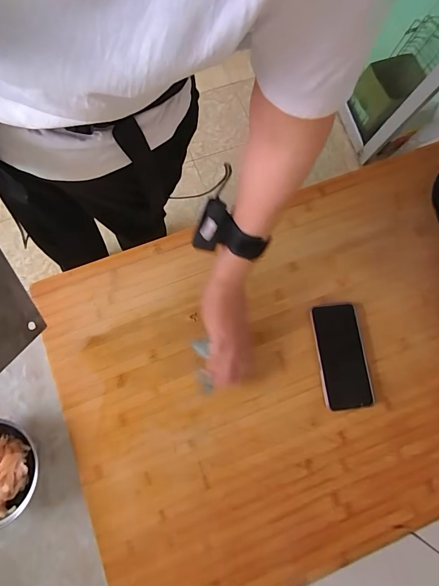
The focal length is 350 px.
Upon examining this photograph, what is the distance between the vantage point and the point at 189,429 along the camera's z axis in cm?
55.6

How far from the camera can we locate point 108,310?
0.571 meters

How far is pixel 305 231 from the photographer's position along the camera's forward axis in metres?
0.647

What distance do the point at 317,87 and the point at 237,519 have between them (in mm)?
570

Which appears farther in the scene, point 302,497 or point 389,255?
point 389,255

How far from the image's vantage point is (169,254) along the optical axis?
1.954ft

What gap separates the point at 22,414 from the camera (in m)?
0.542

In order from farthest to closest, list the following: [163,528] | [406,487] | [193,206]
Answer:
[193,206], [406,487], [163,528]

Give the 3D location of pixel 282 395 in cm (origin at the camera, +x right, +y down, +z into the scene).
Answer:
(9.6, 15.8, 57.9)

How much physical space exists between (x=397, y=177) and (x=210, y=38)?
62.1cm

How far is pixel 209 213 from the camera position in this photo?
0.451m

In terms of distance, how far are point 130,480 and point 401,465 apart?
1.386 feet

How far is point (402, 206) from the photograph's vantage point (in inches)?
26.66

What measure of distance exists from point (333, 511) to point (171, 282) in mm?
426

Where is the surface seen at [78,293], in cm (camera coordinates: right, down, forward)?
(-23.7, -0.2, 56.6)

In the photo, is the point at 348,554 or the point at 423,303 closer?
the point at 348,554

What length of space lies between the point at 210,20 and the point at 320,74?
0.107m

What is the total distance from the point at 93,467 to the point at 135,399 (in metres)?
0.112

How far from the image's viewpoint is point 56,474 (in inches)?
21.09

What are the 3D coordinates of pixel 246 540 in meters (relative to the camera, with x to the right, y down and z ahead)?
(0.036, 0.359, 0.548)

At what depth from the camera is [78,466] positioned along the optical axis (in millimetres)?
529

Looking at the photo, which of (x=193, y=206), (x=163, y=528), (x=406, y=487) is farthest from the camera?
(x=193, y=206)

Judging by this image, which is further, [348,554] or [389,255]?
[389,255]
